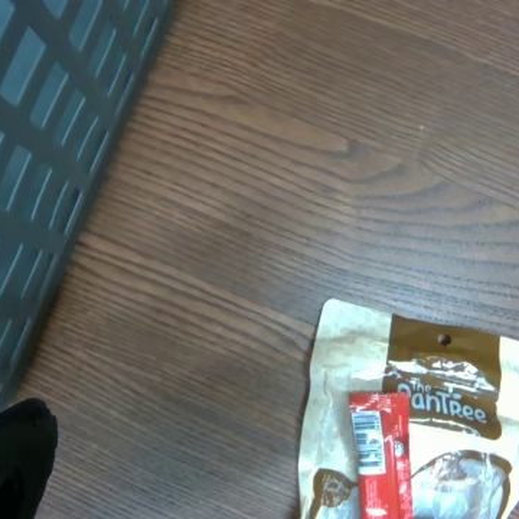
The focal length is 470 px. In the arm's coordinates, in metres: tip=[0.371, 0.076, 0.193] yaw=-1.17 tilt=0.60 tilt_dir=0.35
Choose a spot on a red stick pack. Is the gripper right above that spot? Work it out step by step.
Red stick pack: at (378, 410)
Going straight down, the gripper lands at: (281, 361)
Gap right in the image ≈ 0.054 m
Gap up in the image ≈ -0.024 m
Image right, in the arm's axes = (cos(yaw), sin(yaw)) = (cos(-1.17), sin(-1.17)) = (0.390, -0.921)
Image up, in the arm's axes = (-sin(yaw), cos(yaw)) = (0.921, 0.390)
Move = gap right × image right + gap up × image up = 0.054 × (0.390, -0.921) + (-0.024) × (0.921, 0.390) = (-0.001, -0.059) m
Target = tip + move = (0.371, 0.076) + (-0.001, -0.059) = (0.370, 0.017) m
Length of the move = √((-0.001)² + (-0.059)²) = 0.059 m
Lined up (within 0.02 m)? 0.059 ≥ 0.02, so no
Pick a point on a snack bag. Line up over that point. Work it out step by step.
Snack bag: at (477, 379)
Going straight down, the gripper lands at: (281, 361)
Gap right in the image ≈ 0.117 m
Gap up in the image ≈ -0.009 m
Image right, in the arm's axes = (cos(yaw), sin(yaw)) = (cos(-1.17), sin(-1.17)) = (0.390, -0.921)
Image up, in the arm's axes = (-sin(yaw), cos(yaw)) = (0.921, 0.390)
Move = gap right × image right + gap up × image up = 0.117 × (0.390, -0.921) + (-0.009) × (0.921, 0.390) = (0.037, -0.111) m
Target = tip + move = (0.371, 0.076) + (0.037, -0.111) = (0.408, -0.035) m
Length of the move = √(0.037² + (-0.111)²) = 0.117 m
Lined up before moving (within 0.02 m)? 0.117 ≥ 0.02, so no
